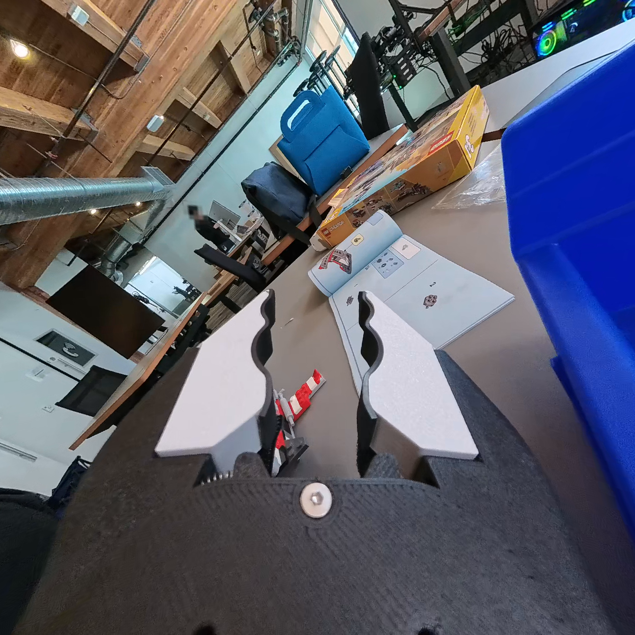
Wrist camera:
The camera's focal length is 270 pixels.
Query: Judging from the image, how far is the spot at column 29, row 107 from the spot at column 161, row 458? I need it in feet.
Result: roughly 15.7 ft
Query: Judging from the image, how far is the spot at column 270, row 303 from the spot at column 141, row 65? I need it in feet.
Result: roughly 17.2 ft
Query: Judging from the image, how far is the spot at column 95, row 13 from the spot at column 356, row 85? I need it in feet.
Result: roughly 10.4 ft
